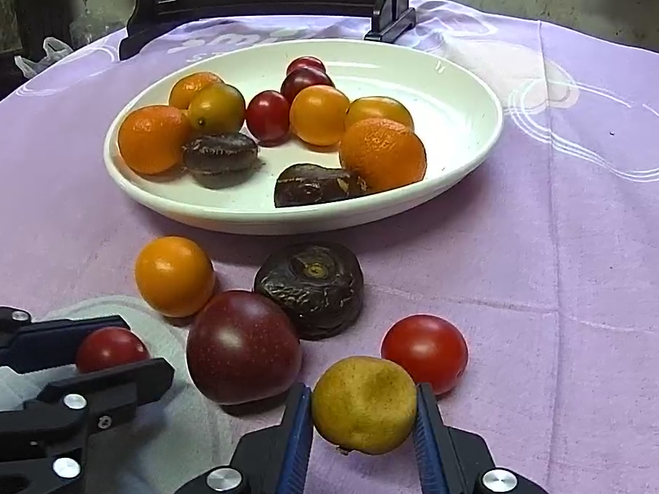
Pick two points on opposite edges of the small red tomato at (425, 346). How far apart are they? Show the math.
Actual size ≈ 3.0 cm
Edge pixels: (395, 324), (462, 373)
Apparent size = √((462 − 395)² + (373 − 324)²) = 83 px
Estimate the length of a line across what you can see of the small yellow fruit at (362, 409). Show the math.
Actual size ≈ 2.4 cm
Edge pixels: (356, 449), (371, 357)
Apparent size = √((371 − 356)² + (449 − 357)²) = 93 px
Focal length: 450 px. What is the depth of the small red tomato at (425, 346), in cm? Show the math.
Distance = focal length × actual size / apparent size = 450 × 3.0 / 83 = 16.3 cm
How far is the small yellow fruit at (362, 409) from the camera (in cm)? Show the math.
Distance = focal length × actual size / apparent size = 450 × 2.4 / 93 = 11.6 cm
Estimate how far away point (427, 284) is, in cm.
20.1
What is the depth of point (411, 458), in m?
0.147
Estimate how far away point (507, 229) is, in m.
0.224
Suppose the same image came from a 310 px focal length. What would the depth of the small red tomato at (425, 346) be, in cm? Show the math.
Distance = focal length × actual size / apparent size = 310 × 3.0 / 83 = 11.2 cm
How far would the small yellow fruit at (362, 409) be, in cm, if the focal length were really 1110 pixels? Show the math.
Distance = focal length × actual size / apparent size = 1110 × 2.4 / 93 = 28.6 cm
